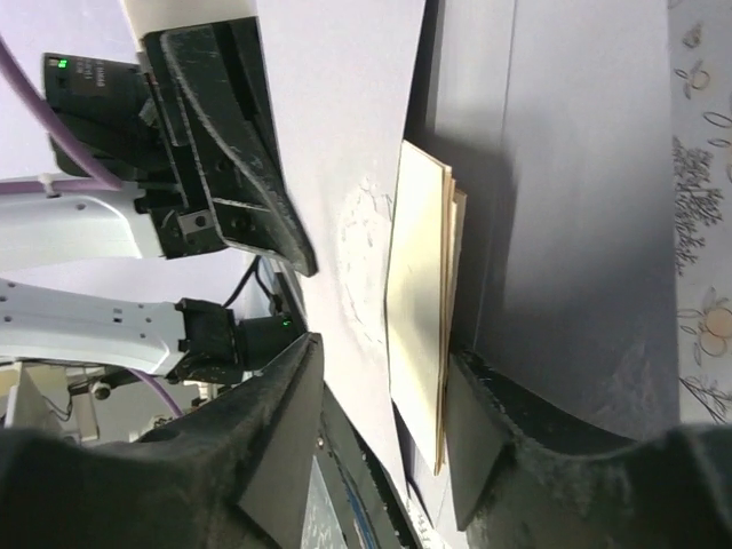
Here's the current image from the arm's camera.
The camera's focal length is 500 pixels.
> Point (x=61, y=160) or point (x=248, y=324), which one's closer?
Point (x=61, y=160)
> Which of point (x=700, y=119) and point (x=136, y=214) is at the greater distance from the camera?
Point (x=136, y=214)
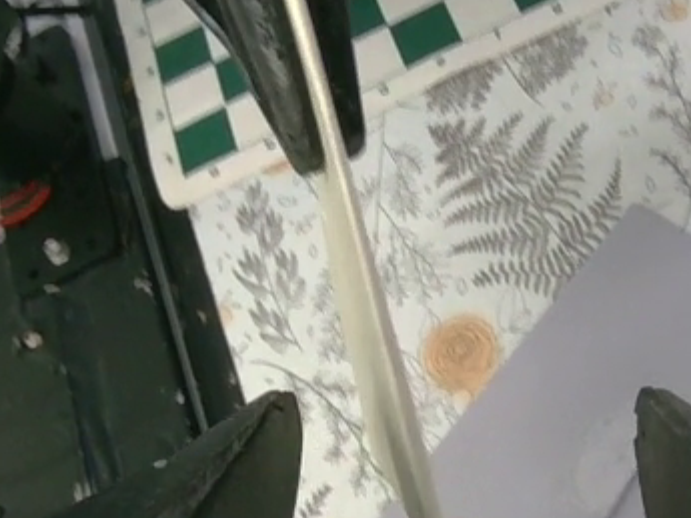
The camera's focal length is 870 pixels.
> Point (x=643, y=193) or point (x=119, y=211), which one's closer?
Point (x=643, y=193)
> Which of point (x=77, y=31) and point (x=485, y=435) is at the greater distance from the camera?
Point (x=77, y=31)
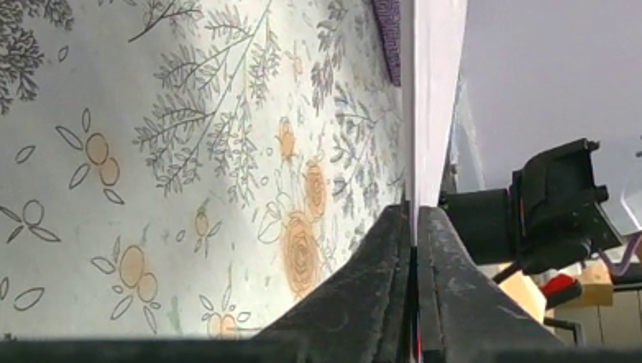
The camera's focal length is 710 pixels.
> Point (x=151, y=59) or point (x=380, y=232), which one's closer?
Point (x=380, y=232)
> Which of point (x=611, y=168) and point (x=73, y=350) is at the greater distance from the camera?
Point (x=611, y=168)
